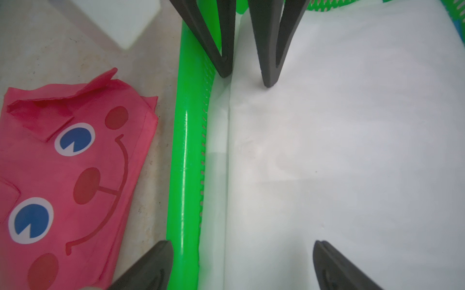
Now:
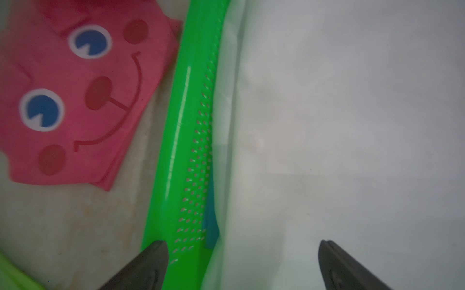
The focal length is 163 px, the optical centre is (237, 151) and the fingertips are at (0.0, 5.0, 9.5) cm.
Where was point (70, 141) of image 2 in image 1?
[62, 244]
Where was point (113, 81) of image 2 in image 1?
[101, 169]
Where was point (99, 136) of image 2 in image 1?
[92, 229]
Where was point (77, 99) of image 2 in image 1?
[66, 197]
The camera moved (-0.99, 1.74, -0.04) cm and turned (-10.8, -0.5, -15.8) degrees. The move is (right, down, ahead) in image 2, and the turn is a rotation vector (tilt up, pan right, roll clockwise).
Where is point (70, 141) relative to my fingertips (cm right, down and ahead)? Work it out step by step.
Match in image 1: (62, 244)
Lens distortion: small, but non-square pixels can throw off triangulation
Estimated depth ≈ 18.9 cm
Right of the camera = (x - centre x) * depth / focal length = (70 - 237) * 18.9 / 163 = -19.4 cm
Down from the camera = (y - centre y) * depth / focal length = (141 - 151) * 18.9 / 163 = -1.2 cm
From the fingertips = (right, down, depth) - fingertips = (-19.4, -1.2, 18.9) - (0.0, 5.0, 9.5) = (-19.4, -6.2, 9.4) cm
If I closed now, would that point be between the fingertips? no
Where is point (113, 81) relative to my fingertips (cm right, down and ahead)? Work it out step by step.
Match in image 1: (101, 169)
Lens distortion: small, but non-square pixels can throw off triangulation
Estimated depth ≈ 19.7 cm
Right of the camera ≈ -15.0 cm
Down from the camera ≈ -8.0 cm
From the fingertips = (right, down, depth) - fingertips = (-15.0, -8.0, 19.7) - (0.0, 5.0, 9.5) = (-15.0, -13.0, 10.2) cm
If I closed now, would that point be between the fingertips? no
